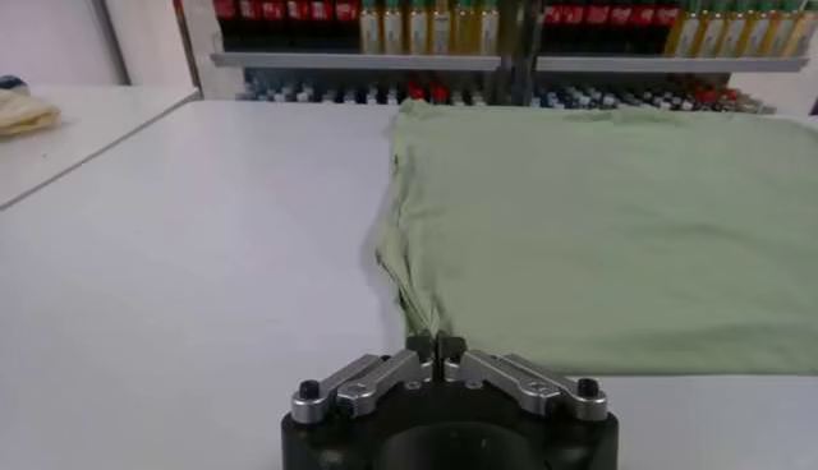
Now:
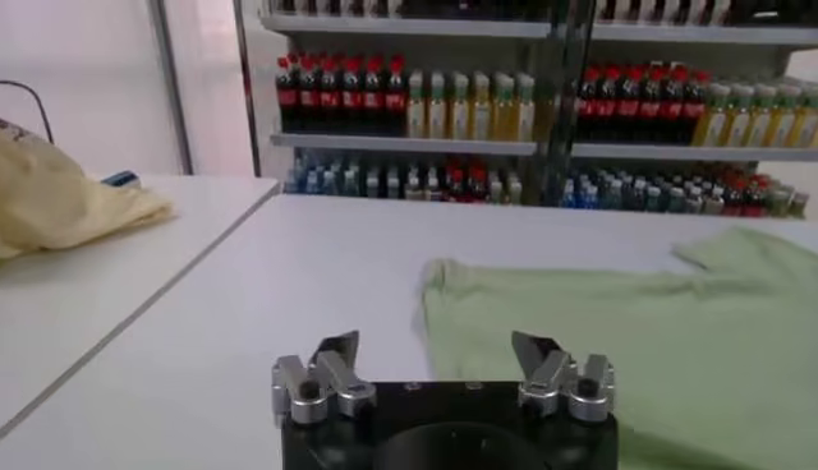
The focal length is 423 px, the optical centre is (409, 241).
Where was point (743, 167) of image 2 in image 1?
[714, 82]
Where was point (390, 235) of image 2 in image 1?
[313, 136]
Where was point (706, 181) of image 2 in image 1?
[676, 97]
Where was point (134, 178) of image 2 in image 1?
[21, 83]
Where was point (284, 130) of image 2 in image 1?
[226, 48]
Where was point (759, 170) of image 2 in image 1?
[730, 85]
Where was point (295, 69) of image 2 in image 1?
out of view
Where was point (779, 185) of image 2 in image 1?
[747, 99]
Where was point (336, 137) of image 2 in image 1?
[283, 54]
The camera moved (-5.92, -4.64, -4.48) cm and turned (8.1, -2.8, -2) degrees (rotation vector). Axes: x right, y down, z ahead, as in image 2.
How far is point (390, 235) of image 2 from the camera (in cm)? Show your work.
In image 1: (313, 136)
Lens distortion: small
With the camera's turn undone = (313, 136) rotated by (-8.1, 2.8, 2) degrees = (339, 196)
Disparity in x = 339 - 390 = -51 px
Pixels from centre = 339 - 409 = -70 px
Depth = (focal length · move right - pixels from centre · move ahead) / disparity = (423 · (-5.92) - (-70) · (-4.48)) / (-51) = (-2504.16 - 313.6) / (-51) = -2817.76 / (-51) = 55.3 cm
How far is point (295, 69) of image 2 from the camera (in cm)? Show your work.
In image 1: out of view, so can't triangulate
Depth by eye ≈ 139.2 cm
